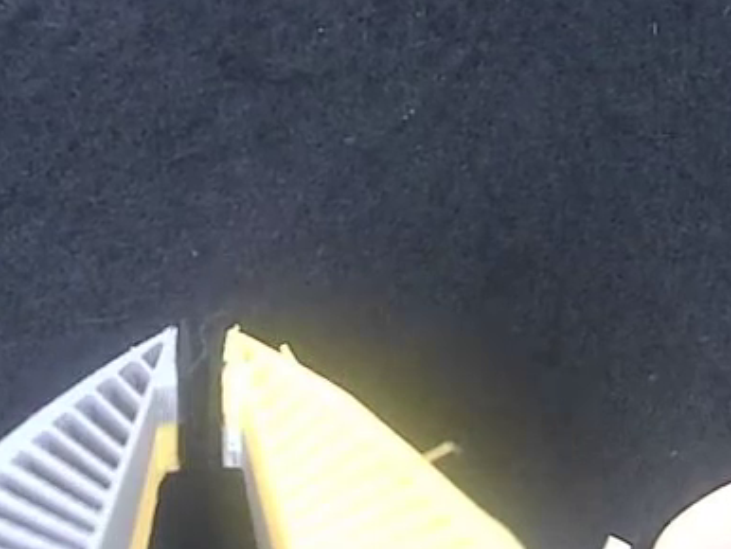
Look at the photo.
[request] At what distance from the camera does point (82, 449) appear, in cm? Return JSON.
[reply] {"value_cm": 10.3}
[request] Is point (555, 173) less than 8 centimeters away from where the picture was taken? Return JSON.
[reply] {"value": false}
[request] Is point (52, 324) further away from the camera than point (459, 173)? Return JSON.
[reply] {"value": false}
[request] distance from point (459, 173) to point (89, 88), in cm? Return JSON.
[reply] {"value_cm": 7.2}
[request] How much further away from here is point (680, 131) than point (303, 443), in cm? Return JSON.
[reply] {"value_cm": 8.3}
